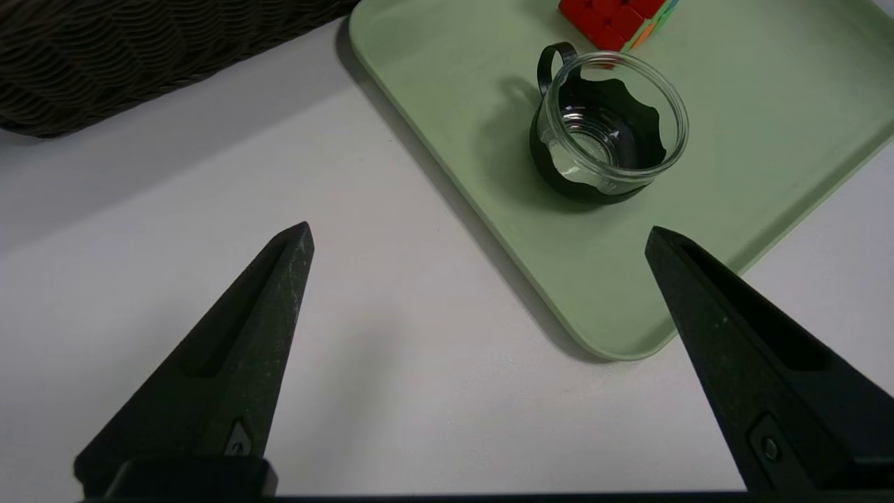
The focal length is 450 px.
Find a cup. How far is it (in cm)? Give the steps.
Position in the image: (610, 126)
Edges: (594, 202), (621, 53)
Size in pixels = sqrt((621 - 594)**2 + (202 - 53)**2) = 151 px
Actual size ~ 8.2 cm
Distance = focal length * actual size / size in pixels = 450 * 8.2 / 151 = 24.4 cm
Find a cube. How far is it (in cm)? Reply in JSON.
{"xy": [616, 22], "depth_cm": 28.5}
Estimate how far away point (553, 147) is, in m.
0.229
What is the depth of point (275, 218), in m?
0.237
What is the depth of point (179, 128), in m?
0.246
